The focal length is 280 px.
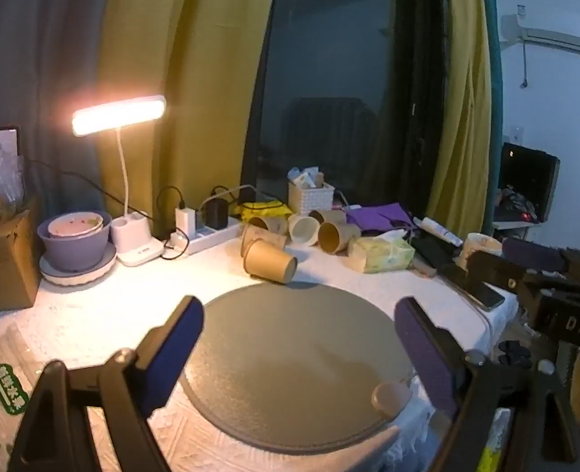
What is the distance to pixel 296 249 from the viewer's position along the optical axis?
0.626 metres

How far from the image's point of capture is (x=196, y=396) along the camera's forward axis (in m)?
0.252

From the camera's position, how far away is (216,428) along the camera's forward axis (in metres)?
0.220

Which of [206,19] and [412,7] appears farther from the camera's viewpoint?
[412,7]

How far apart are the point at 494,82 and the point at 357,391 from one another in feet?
4.619

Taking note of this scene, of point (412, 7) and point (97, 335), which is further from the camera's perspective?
point (412, 7)

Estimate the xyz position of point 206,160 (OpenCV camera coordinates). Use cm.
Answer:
(-19.0, -17.0, 59.1)

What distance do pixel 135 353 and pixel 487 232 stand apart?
1.351 meters

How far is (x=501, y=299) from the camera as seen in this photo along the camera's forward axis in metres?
0.421

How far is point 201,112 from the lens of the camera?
52.7 centimetres

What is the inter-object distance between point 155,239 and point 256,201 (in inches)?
11.40

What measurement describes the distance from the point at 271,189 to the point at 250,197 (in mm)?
119

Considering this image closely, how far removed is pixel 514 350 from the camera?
1.104m

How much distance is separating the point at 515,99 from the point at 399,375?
2257 mm

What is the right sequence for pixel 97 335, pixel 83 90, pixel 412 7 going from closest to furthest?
1. pixel 97 335
2. pixel 83 90
3. pixel 412 7

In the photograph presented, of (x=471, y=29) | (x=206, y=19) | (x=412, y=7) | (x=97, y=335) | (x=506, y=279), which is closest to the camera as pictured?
(x=506, y=279)

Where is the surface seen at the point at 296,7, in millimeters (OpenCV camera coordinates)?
(17, -700, 635)

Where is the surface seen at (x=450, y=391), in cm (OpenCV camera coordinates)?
(4.9, 4.8, 6.5)

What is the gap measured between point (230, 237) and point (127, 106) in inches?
15.33

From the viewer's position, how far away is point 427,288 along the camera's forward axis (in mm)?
490

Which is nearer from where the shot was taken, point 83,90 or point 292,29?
point 83,90

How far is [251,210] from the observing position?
0.675 m

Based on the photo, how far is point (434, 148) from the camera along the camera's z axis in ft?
3.538
